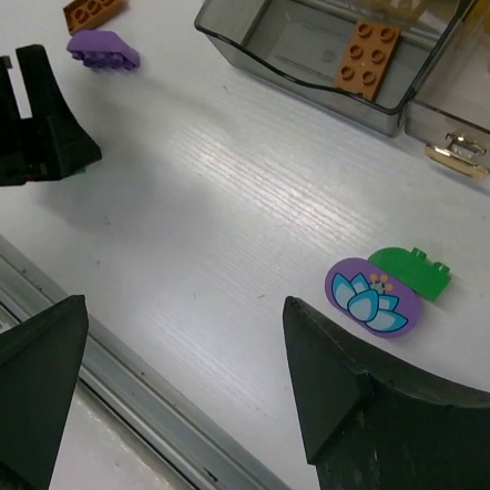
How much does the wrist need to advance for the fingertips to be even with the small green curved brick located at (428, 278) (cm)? 8.1 centimetres forward.
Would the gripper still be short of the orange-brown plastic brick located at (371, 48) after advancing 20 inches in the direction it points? no
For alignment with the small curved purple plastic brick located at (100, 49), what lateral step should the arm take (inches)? 3.4 inches left.
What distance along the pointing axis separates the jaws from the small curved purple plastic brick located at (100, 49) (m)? Something like 0.305 metres.
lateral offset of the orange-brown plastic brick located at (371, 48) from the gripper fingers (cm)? It's 12.8 centimetres right.
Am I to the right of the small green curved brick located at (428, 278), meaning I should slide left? no
